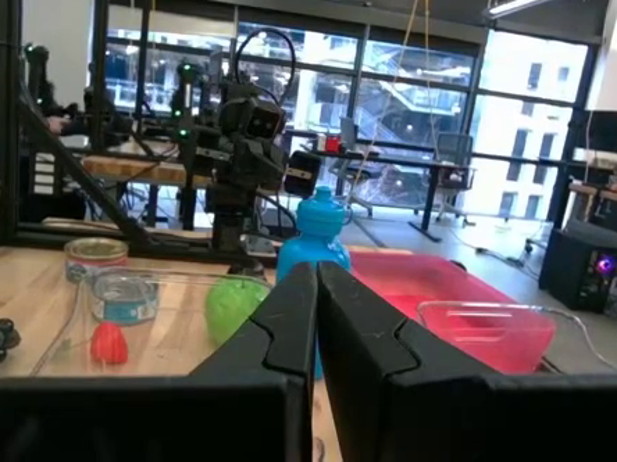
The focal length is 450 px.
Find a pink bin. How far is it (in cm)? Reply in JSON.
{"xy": [503, 336], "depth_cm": 46.9}
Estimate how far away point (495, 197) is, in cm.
516.6
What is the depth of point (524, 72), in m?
4.858
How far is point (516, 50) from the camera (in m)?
4.809
